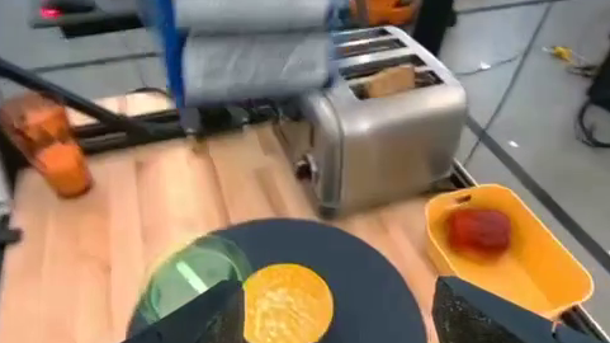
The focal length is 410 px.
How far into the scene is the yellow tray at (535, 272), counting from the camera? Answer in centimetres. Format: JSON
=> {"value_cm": 56.9}
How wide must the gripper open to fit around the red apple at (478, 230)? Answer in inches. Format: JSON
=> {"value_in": 3.3}
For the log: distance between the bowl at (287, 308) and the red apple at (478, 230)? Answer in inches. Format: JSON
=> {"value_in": 11.4}
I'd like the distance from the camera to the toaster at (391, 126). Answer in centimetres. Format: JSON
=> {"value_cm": 56.8}
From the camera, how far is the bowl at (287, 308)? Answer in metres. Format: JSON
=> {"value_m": 0.505}
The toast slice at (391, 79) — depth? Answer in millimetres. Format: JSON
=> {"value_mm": 585}
